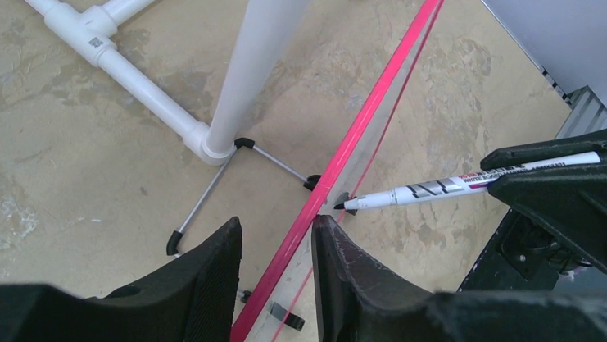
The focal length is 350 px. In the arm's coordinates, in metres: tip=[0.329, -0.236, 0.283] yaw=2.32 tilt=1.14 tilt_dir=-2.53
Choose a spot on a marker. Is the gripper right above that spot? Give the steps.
Marker: pixel (470, 184)
Where the gripper would land: (222, 248)
Offset right in the picture: about 0.095 m
Offset up in the picture: about 0.021 m
Picture right, in the arm's axes = (cos(yaw), sin(yaw)) = (cos(2.32), sin(2.32)) = (-0.681, 0.732)
Picture up, in the arm's axes = (-sin(yaw), cos(yaw)) = (-0.732, -0.681)
Move = offset right * picture right + offset up * picture up = 0.095 * (-0.681, 0.732) + 0.021 * (-0.732, -0.681) = (-0.080, 0.055) m
Goal = tip + move = (0.329, -0.236) + (-0.080, 0.055) = (0.249, -0.181) m
Distance to move = sqrt((-0.080)^2 + 0.055^2) = 0.097 m
Lined up (within 0.02 m)? 0.097 >= 0.02, so no
